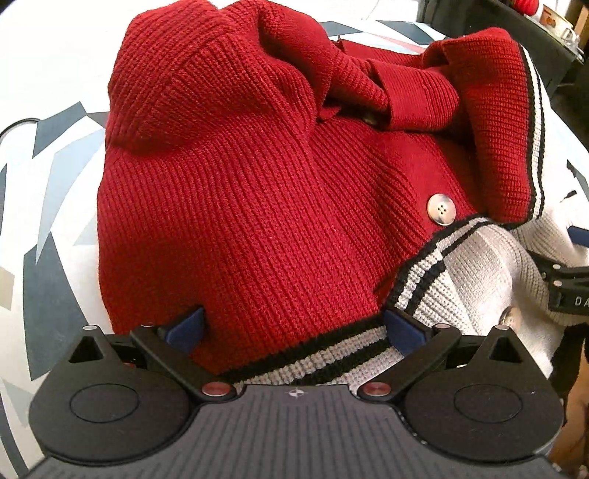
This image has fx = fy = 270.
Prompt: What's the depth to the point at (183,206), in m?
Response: ~0.123 meters

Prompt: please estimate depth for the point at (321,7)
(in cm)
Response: ~33.6 centimeters

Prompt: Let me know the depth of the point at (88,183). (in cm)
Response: ~22.2 centimeters

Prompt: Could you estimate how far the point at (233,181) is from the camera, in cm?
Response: ~12.3 centimeters

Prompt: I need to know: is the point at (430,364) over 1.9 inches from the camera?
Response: yes

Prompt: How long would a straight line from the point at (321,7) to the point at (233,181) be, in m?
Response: ~0.433 meters

